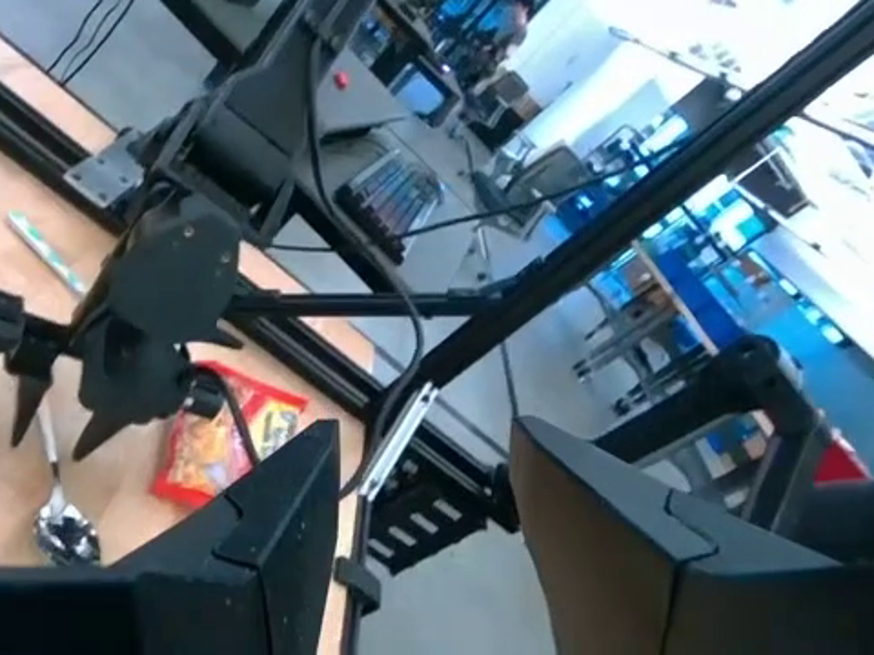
To point my fingers straight at the orange ramen packet at (206,457), up or down in my image?
1: down 2: up
1
Relative to the gripper, how far over to the left or right is the orange ramen packet at (206,457)?
1: 14 cm to the right 2: 14 cm to the left
2
Approach-axis distance from fingertips to the orange ramen packet at (206,457), please.
1: 17 cm 2: 33 cm
2
